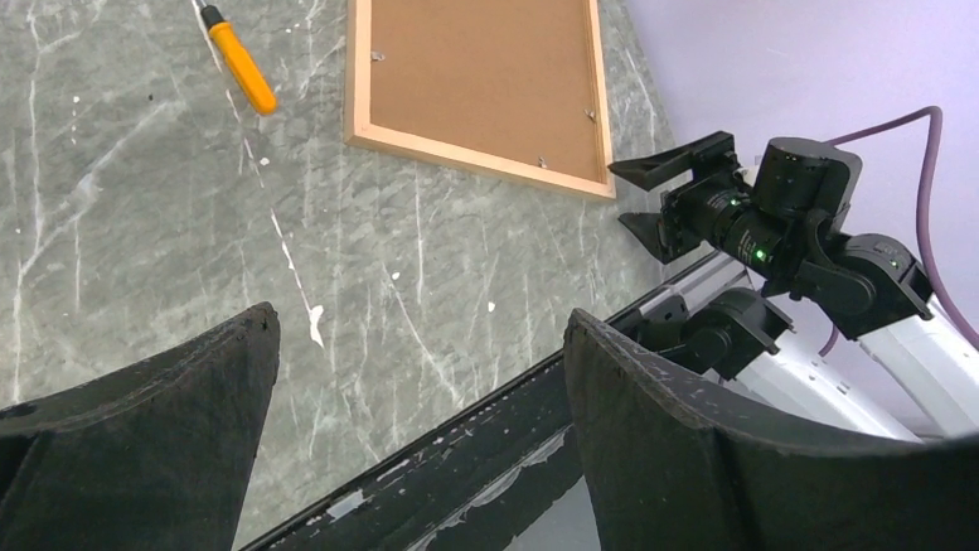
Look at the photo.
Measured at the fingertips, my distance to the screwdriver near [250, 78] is 338 millimetres.
